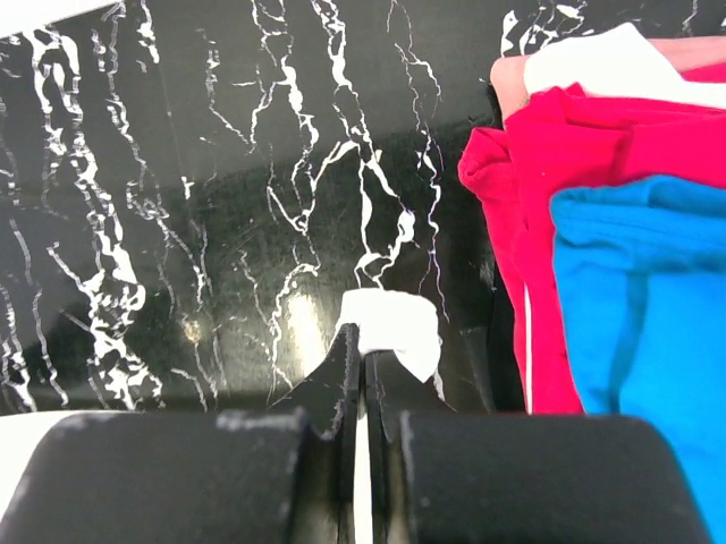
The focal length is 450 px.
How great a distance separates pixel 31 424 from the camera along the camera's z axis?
1.257 feet

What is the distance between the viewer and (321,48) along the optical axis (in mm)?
283

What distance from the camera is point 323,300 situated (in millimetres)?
313

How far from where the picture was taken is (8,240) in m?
0.356

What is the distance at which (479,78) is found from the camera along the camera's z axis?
269 mm

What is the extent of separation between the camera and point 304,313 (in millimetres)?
318

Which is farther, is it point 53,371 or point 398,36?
point 53,371

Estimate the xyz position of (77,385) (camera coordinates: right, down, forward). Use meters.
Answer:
(-0.243, 0.091, 0.369)

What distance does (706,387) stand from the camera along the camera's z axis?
156mm

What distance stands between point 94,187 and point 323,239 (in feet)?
0.601

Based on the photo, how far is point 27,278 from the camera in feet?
1.178

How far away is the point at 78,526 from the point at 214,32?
33.1cm

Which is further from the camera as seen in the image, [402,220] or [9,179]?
[9,179]

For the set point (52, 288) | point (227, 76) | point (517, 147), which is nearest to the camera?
point (517, 147)

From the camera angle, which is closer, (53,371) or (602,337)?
(602,337)

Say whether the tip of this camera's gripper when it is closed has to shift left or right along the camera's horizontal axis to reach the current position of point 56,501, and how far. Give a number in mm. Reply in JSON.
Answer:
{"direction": "left", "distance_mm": 20}

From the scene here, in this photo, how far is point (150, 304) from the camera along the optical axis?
1.119 ft

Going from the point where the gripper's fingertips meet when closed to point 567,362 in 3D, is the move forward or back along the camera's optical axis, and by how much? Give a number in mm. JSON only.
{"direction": "forward", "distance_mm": 58}

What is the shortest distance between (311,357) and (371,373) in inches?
9.04

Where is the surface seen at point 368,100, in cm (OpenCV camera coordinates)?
(0.0, -11.3, 28.3)

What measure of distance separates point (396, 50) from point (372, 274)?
14.3cm

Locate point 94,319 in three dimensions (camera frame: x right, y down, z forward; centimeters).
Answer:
(-21.9, 3.4, 35.4)

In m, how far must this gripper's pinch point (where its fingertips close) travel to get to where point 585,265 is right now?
0.098

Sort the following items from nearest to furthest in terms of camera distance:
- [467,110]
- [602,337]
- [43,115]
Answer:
1. [602,337]
2. [467,110]
3. [43,115]

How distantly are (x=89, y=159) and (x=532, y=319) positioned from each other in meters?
0.330

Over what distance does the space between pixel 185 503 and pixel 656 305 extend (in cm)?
16.8

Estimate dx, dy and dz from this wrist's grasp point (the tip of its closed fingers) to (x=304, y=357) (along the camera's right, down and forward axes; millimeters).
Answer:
(-44, 39, 175)
